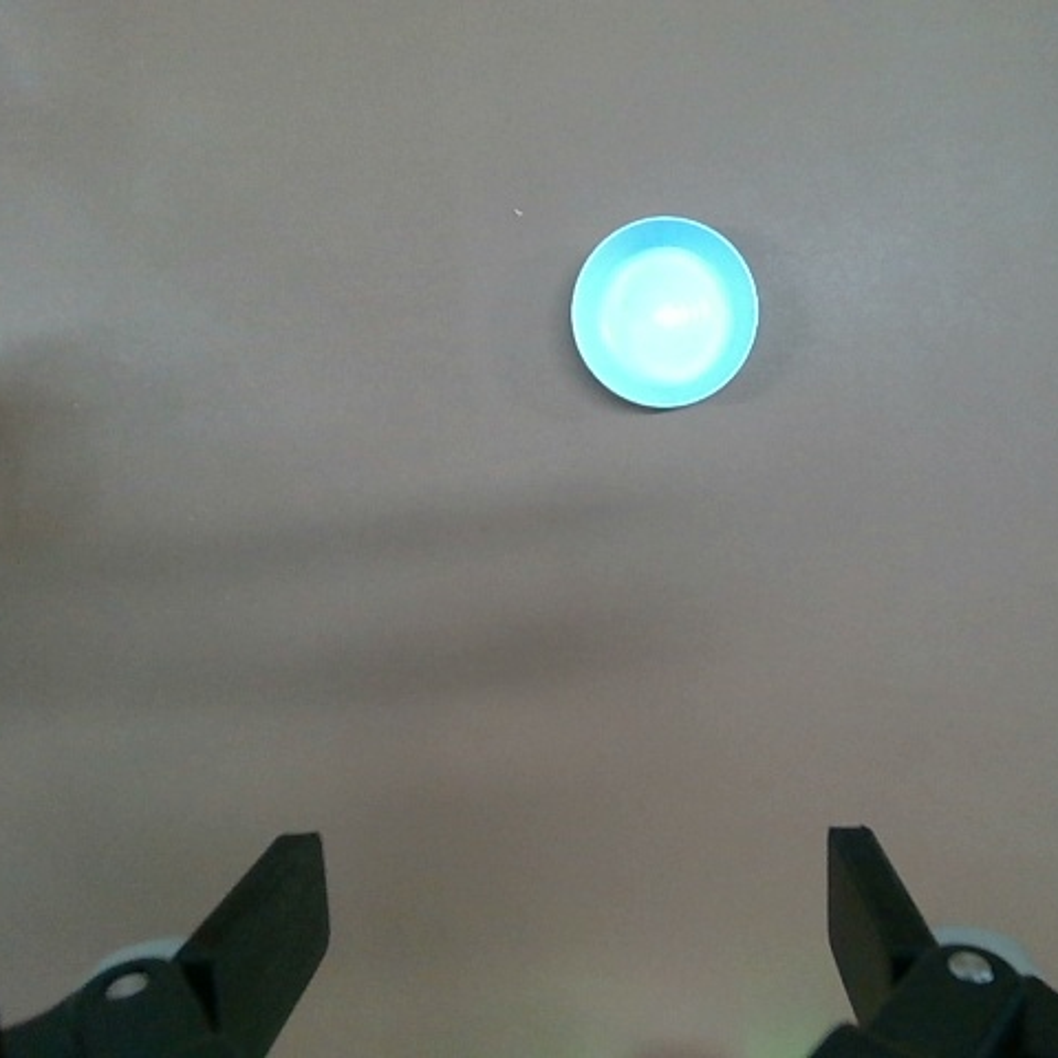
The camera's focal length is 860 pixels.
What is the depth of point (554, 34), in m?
0.558
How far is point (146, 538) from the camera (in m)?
0.634
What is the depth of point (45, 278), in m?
0.603
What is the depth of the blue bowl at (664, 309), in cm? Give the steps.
Real span: about 12.5 cm
Edges: (664, 217), (664, 406)
Span in pixels = 406 - 217 = 189 px
Depth = focal length * real span / span in pixels = 860 * 12.5 / 189 = 56.9 cm
